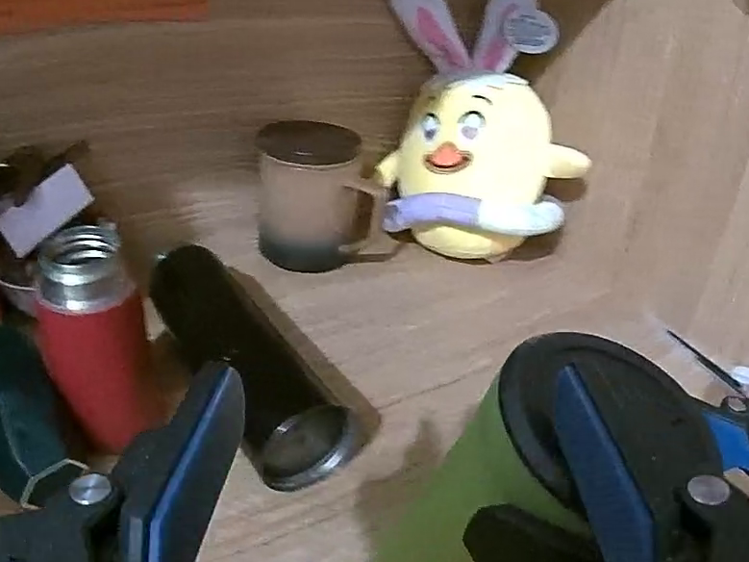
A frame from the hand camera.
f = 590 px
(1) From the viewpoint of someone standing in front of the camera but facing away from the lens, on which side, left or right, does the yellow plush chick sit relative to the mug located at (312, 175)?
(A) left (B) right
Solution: (B) right
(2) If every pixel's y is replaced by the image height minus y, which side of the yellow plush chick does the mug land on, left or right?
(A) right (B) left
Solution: (B) left
